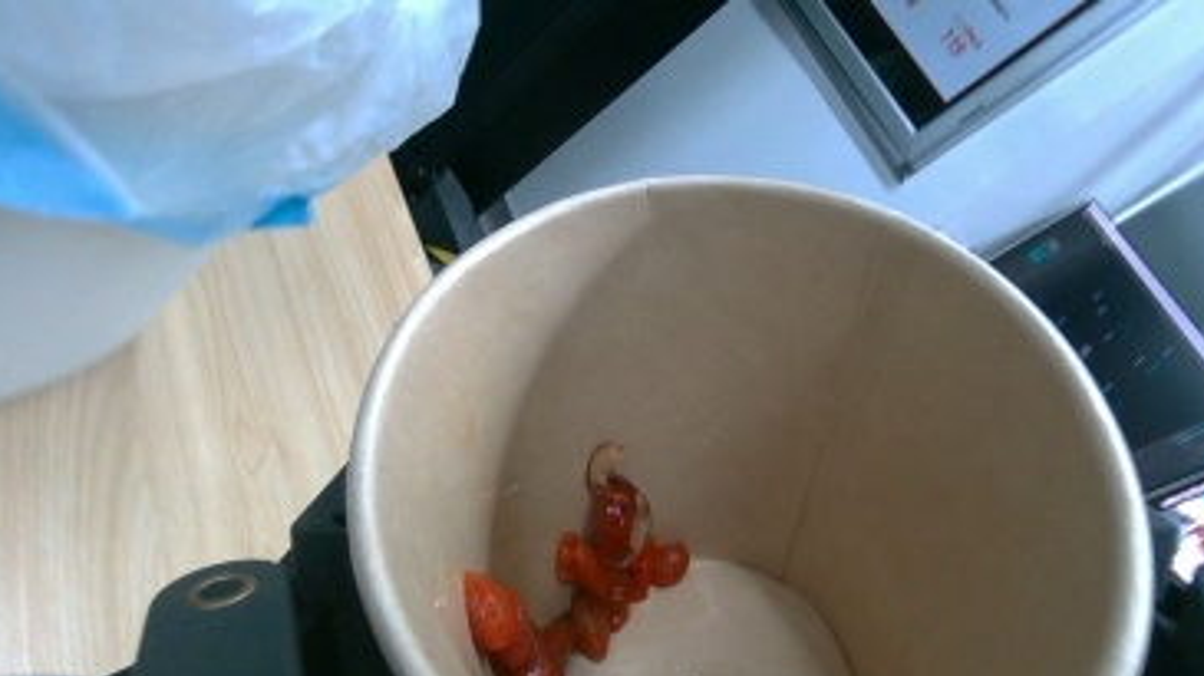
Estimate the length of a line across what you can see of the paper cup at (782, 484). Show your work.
Actual span ≈ 7.5 cm
Edges: (348, 484), (1136, 484)
Apparent span = 1136 − 348 = 788 px
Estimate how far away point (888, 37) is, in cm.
137.3
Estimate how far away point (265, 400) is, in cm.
38.7
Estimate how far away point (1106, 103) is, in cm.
118.6
